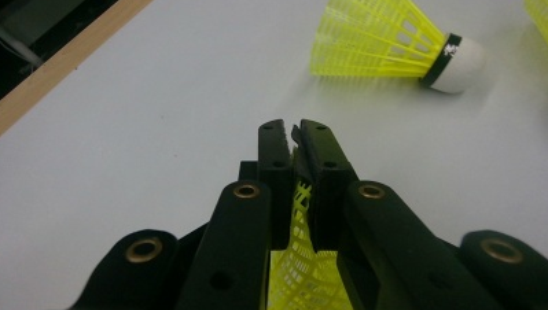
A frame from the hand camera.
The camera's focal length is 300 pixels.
How far is it from the spot at (208, 17) over to the spot at (205, 159)? In centimeters, please. Format: JSON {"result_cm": 14.4}
How far is it from the spot at (294, 194) over to the spot at (455, 133)? In centimeters, please. Format: JSON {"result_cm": 10.3}
How far is it from the spot at (337, 107) over to the spot at (147, 41)? In centimeters, please. Format: JSON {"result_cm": 18.5}
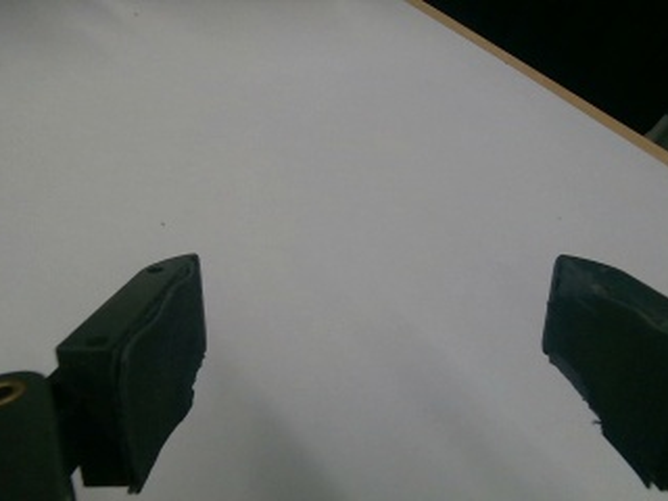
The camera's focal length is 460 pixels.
How far is it from the spot at (648, 309) over to the spot at (401, 61)? In centimeters, please. Format: JSON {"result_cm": 33.1}
How far is it from the spot at (460, 301) over to the spot at (502, 115)? In centimeters, please. Format: JSON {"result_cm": 20.3}
How far is it from the spot at (428, 468) over to the spot at (92, 253)? In centimeters, please. Format: JSON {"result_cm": 13.5}
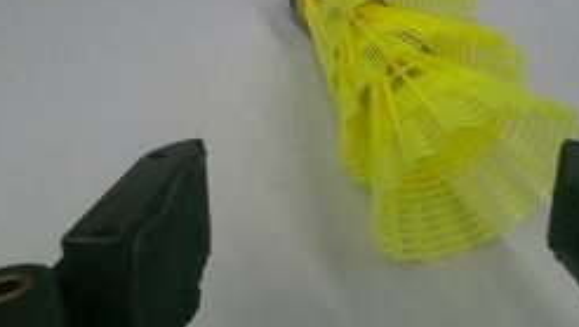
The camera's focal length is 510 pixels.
How far is it from the spot at (462, 182) over to the spot at (118, 250)? In centimeters, please. Format: JSON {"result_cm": 13.1}
How far is it from the spot at (478, 194) over to the spot at (354, 121)? In centimeters, please. Format: JSON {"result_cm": 5.3}
How far is it from the spot at (95, 142) over to the spot at (377, 15)? In centimeters, please. Format: JSON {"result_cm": 10.3}
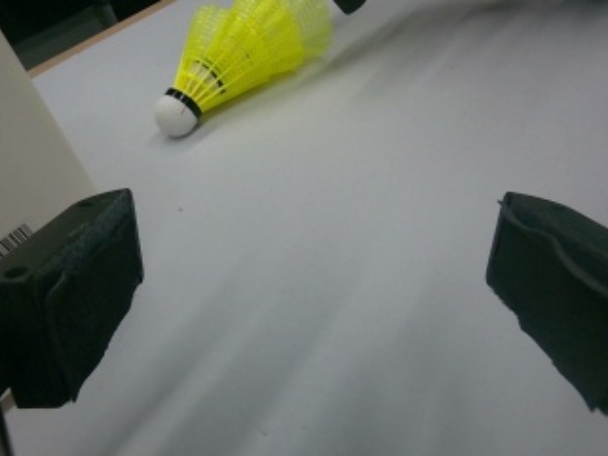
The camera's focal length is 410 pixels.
How far is it from the spot at (379, 171) over to the spot at (46, 25)? In centimeters, please. Format: JSON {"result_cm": 181.8}
How far is it from the spot at (63, 354) over to the spot at (247, 297)? In centimeters, please. Format: JSON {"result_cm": 10.5}
How far is it from the spot at (194, 301) over to the spot at (464, 183)? In centimeters, please. Format: JSON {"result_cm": 13.6}
